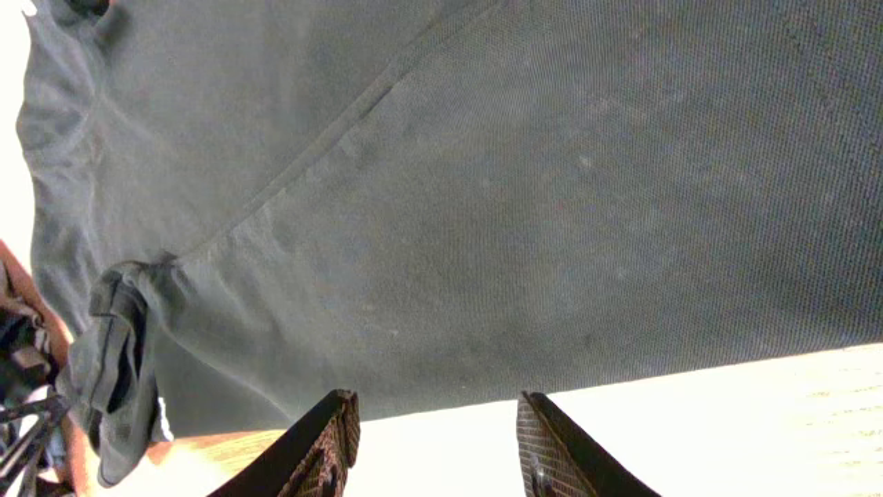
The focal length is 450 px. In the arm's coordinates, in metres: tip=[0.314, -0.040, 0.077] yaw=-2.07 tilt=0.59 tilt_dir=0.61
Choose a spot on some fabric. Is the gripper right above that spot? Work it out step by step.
Fabric: at (436, 205)
Spot straight below the gripper: (559, 304)
Gap right in the image ~ -0.055 m
Gap up in the image ~ 0.035 m
Image right, in the arm's axes = (cos(yaw), sin(yaw)) = (cos(-2.07), sin(-2.07)) = (-0.479, -0.878)
Image up, in the arm's axes = (-sin(yaw), cos(yaw)) = (0.878, -0.479)
Move = gap right * image right + gap up * image up = -0.055 * (-0.479, -0.878) + 0.035 * (0.878, -0.479) = (0.057, 0.032) m
New position = tip + move = (0.314, -0.040) + (0.057, 0.032) = (0.371, -0.008) m
Length of the move = sqrt(0.057**2 + 0.032**2) = 0.065 m
Lined up (within 0.02 m)? 0.065 >= 0.02, so no
